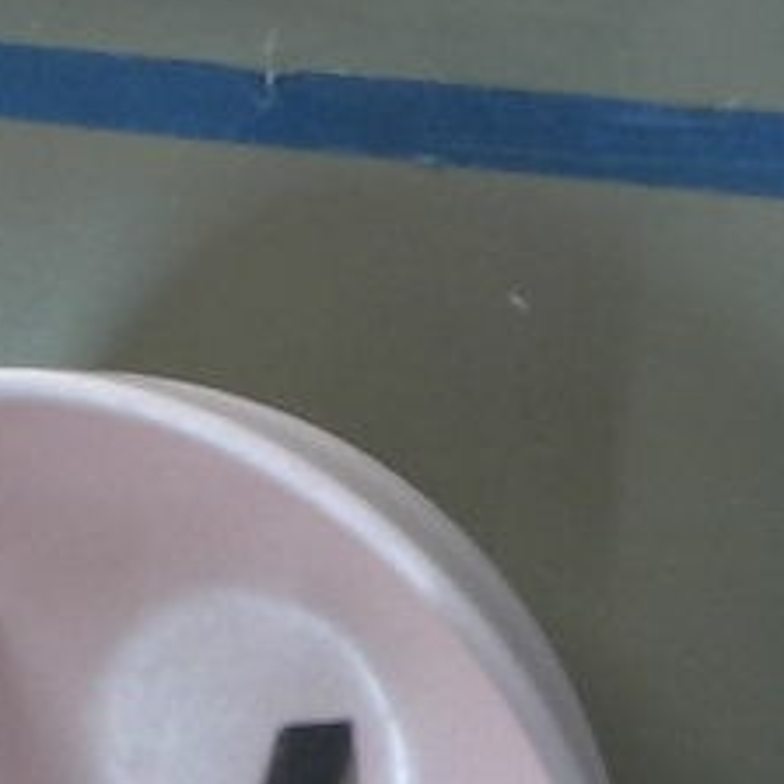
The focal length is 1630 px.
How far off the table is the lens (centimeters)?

18.9 centimeters

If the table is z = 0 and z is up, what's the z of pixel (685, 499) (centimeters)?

0.0 centimeters

